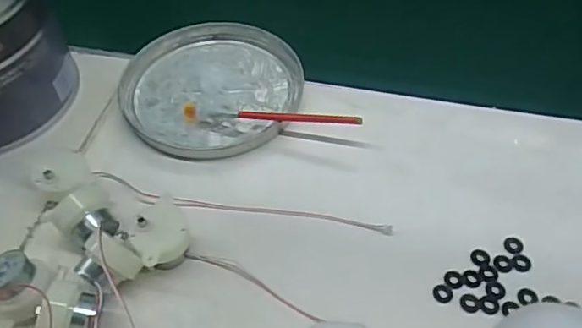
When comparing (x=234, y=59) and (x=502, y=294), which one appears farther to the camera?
(x=234, y=59)

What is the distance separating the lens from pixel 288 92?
1.303 ft

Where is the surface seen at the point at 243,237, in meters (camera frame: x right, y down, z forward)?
(-0.028, 0.043, 0.314)

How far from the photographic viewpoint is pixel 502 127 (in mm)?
361

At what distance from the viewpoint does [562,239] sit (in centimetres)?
31.8

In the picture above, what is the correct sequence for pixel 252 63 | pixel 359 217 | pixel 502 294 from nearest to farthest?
pixel 502 294 < pixel 359 217 < pixel 252 63

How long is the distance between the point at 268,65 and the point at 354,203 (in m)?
0.147

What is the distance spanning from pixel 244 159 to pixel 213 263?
77mm

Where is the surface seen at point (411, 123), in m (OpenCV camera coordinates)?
(0.081, -0.027, 0.362)

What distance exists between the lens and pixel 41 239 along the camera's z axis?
0.323m

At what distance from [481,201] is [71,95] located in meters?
0.295

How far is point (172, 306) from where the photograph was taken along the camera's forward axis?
0.290 meters

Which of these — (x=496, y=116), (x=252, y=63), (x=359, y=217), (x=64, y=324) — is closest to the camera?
(x=64, y=324)

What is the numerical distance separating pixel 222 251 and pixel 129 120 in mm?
130

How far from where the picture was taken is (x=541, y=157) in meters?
0.347

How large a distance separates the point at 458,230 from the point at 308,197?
91mm

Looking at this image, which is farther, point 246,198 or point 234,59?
point 234,59

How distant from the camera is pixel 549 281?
0.991 ft

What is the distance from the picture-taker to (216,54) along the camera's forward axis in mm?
434

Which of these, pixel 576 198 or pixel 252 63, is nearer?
pixel 576 198

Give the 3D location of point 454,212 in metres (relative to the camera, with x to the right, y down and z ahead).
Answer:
(0.098, 0.029, 0.323)

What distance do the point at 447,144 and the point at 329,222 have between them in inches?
3.74

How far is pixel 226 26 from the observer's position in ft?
1.426
